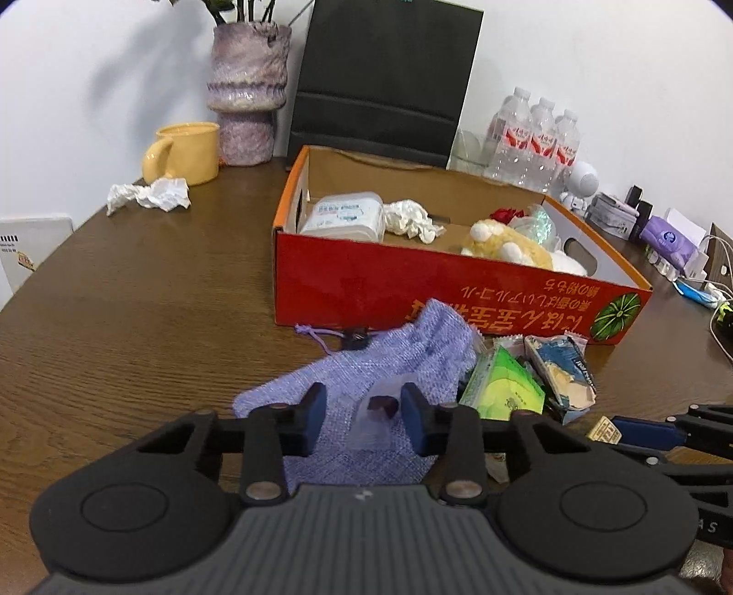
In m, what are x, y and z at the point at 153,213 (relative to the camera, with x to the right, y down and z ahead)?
(-0.246, -0.108, 0.334)

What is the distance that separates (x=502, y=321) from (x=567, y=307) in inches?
2.32

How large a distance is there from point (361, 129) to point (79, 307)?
0.444 meters

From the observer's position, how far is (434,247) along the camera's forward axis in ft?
1.189

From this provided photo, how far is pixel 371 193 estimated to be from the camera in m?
0.304

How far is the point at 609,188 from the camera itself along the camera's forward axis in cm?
66.4

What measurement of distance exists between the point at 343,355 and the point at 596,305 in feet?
0.691

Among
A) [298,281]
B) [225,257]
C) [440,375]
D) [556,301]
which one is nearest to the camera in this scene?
[440,375]

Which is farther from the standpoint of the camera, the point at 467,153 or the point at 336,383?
the point at 467,153

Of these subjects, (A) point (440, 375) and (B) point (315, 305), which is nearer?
(A) point (440, 375)

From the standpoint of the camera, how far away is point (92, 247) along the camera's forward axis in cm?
26.4

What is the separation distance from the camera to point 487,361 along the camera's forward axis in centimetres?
18.4

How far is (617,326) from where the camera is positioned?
259 mm

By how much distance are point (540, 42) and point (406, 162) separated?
468 mm

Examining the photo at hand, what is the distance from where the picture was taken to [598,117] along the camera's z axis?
0.551 metres

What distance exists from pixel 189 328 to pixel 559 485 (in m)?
0.224

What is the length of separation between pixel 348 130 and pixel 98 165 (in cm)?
57.2

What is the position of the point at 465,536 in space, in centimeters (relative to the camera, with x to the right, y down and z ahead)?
(1.7, 3.8, 4.6)

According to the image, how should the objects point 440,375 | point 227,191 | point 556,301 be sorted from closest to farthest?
1. point 440,375
2. point 556,301
3. point 227,191

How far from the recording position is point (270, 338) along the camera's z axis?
21.9 centimetres

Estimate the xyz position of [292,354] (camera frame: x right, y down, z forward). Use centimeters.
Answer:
(-4.6, 3.0, 21.1)

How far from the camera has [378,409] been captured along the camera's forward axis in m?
0.160

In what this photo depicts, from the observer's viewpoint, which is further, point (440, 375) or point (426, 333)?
point (426, 333)
